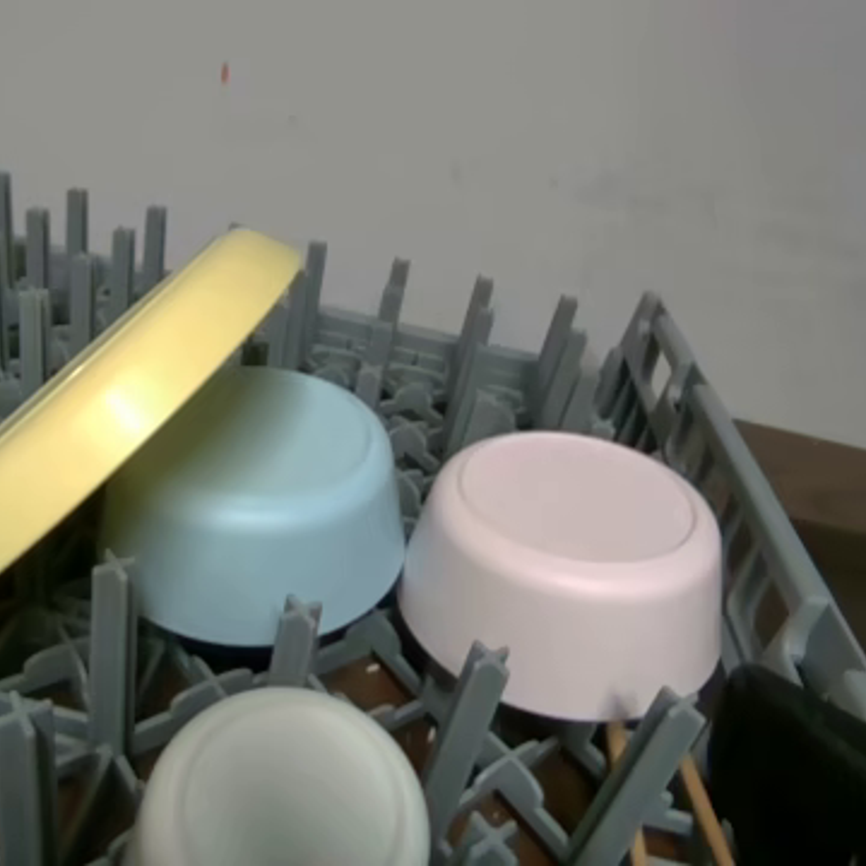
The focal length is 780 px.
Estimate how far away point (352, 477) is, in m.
0.264
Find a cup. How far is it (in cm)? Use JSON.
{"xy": [280, 783], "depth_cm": 15.6}
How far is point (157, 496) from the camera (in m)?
0.251
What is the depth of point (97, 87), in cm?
57.6
